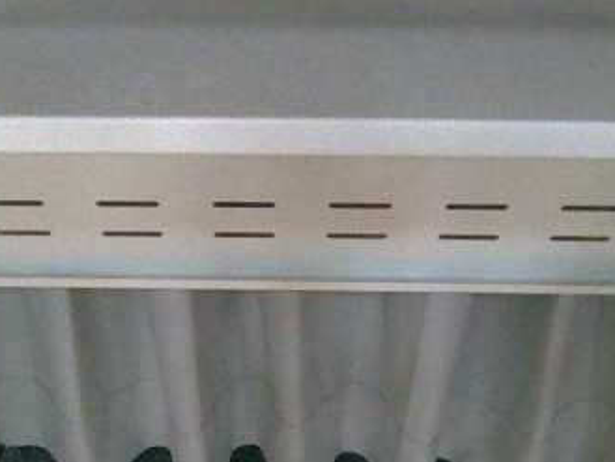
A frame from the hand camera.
If I'm looking through this camera, how far away is the spot at pixel (141, 234), in cm?
54.4
In the actual world, the spot at pixel (402, 116) is how far from the spot at pixel (165, 208), in cm?
21.9
The spot at pixel (79, 107) — depth, in cm?
37.2
Is the spot at pixel (279, 382) located more distant from the camera compared to the spot at pixel (402, 116)? Write 1 for yes and 0 for no.
1
Give me the depth of the spot at pixel (193, 296). I need it in cm.
65.4
Depth order question: does the spot at pixel (402, 373) come after the spot at pixel (165, 208) going away from the camera? Write 1 for yes and 0 for no.
1
